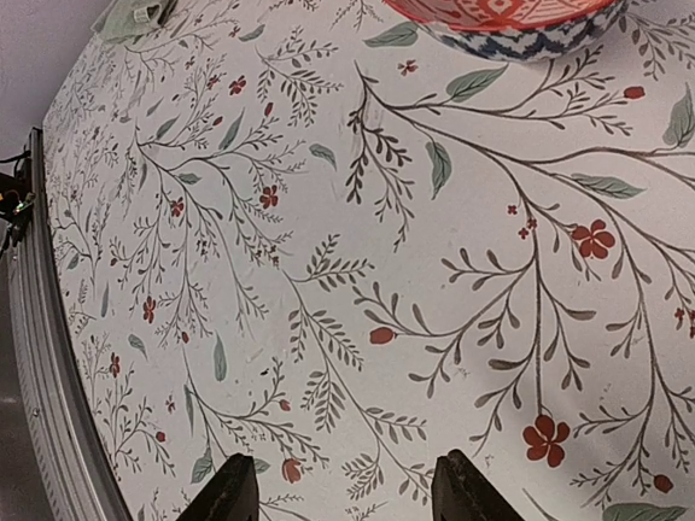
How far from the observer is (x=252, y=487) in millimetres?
93

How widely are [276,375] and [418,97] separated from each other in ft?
0.500

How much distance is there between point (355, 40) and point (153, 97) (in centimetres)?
22.3

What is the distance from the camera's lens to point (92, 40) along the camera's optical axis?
0.562m

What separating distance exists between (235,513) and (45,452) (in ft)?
1.364

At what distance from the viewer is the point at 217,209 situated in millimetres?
244

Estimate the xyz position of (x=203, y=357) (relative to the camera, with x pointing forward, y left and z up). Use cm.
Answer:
(22.3, 8.3, -5.6)

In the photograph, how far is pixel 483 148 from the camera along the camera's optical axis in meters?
0.165

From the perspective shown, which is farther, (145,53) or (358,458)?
(145,53)

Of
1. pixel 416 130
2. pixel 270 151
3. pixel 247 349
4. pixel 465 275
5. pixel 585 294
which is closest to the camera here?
pixel 585 294

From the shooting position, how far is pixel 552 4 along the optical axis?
0.150 meters

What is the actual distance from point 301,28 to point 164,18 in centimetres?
25.2

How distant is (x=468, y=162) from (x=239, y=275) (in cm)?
13.3

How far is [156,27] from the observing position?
38.3cm

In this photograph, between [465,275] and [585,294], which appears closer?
[585,294]

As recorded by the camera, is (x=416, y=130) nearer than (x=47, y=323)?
Yes

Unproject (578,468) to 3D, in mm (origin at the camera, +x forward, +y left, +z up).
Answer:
(118, -83, -74)

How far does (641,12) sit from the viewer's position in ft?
0.441

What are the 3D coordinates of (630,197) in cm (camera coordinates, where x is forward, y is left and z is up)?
(12.9, -10.7, 2.4)

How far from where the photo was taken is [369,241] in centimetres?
18.4

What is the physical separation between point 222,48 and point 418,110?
0.198m

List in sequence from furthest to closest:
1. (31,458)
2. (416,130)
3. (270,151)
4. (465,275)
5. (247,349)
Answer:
(31,458) > (270,151) > (247,349) > (416,130) > (465,275)

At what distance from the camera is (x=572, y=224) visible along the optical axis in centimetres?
14.0
